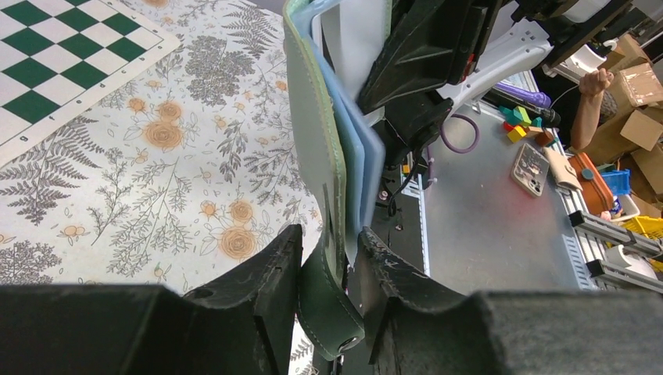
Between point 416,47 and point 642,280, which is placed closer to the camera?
point 416,47

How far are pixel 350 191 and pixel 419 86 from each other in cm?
14.8

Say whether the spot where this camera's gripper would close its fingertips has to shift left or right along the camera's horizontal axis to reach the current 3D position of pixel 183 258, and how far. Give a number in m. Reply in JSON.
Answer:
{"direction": "left", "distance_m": 0.159}

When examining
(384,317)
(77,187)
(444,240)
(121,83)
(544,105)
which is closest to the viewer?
(384,317)

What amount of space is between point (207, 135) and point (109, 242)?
7.07 inches

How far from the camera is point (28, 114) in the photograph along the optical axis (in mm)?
369

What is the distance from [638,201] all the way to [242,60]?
3.226 m

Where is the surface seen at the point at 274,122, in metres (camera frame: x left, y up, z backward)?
(0.089, 0.105, -0.512)

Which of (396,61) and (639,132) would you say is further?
(639,132)

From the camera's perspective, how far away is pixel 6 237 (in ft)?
1.008

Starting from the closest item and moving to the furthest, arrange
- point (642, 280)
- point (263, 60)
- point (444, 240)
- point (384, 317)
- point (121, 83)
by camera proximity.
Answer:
1. point (384, 317)
2. point (121, 83)
3. point (444, 240)
4. point (263, 60)
5. point (642, 280)

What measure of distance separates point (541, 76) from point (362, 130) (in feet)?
4.547

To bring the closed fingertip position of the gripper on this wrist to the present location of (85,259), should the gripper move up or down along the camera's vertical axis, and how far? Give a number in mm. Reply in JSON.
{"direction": "down", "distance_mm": 48}

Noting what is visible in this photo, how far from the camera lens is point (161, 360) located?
0.035 m

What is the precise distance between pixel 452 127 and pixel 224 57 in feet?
1.502

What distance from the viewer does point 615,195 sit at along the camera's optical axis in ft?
7.686

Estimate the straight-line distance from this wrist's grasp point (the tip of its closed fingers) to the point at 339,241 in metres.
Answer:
0.033

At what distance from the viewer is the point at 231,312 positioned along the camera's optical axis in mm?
47

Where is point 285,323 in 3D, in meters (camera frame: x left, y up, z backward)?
(0.014, -0.039, -0.100)

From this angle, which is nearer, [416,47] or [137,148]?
[416,47]

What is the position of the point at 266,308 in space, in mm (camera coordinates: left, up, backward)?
(14, -25, -70)

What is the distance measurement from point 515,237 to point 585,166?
938 millimetres

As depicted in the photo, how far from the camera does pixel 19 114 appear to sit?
0.366 m

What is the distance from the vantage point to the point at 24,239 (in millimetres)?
312

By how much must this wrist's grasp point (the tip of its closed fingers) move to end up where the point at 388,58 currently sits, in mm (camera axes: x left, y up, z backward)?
(-34, 95, -42)

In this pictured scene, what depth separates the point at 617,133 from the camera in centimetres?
249.5

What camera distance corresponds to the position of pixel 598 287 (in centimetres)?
62.8
